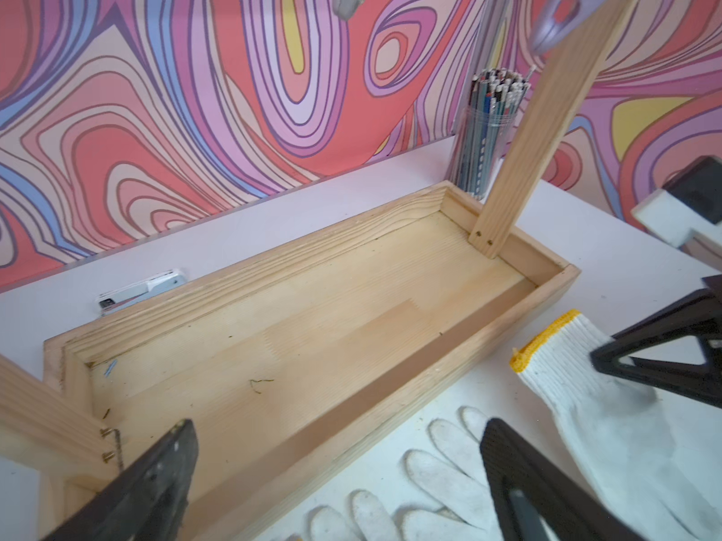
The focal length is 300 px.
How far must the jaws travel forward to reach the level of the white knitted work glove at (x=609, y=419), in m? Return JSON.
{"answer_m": 0.110}
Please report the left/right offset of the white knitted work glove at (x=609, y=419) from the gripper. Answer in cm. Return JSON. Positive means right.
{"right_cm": 22.8}
